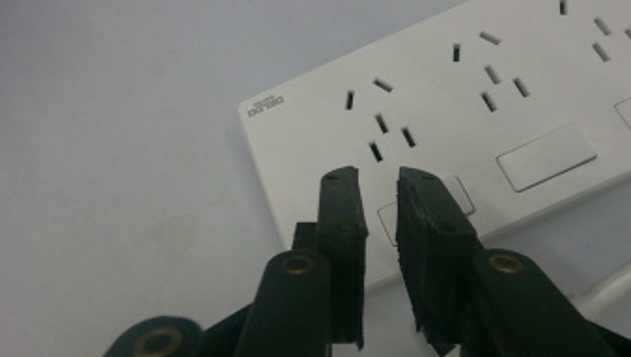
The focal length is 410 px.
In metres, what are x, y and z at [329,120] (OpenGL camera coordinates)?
(0.005, 0.022, -0.154)

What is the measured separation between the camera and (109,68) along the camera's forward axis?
0.217 meters

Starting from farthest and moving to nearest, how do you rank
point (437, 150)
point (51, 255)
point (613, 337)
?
point (51, 255) → point (437, 150) → point (613, 337)

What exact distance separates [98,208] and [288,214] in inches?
3.97

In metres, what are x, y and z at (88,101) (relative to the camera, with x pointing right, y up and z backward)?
(-0.115, 0.039, -0.213)

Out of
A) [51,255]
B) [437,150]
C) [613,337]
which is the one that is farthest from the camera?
[51,255]

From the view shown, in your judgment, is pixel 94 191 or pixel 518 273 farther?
pixel 94 191

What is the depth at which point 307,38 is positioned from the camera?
197 millimetres

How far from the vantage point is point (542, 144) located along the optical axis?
13.3cm

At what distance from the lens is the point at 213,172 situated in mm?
185

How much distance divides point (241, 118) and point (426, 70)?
0.243ft

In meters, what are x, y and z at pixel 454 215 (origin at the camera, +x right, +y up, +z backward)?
(0.028, -0.007, -0.079)

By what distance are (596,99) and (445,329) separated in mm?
109

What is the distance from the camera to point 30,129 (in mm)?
216

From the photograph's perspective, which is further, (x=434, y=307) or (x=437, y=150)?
(x=437, y=150)

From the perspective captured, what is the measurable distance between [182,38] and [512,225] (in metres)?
0.180

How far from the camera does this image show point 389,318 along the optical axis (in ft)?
0.494

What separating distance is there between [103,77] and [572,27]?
21.7 centimetres

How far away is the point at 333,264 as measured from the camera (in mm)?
75

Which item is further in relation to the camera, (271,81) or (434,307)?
(271,81)

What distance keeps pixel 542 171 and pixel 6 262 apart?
0.230 m

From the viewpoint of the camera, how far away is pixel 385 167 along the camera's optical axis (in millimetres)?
144

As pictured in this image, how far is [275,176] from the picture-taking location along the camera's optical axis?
152mm
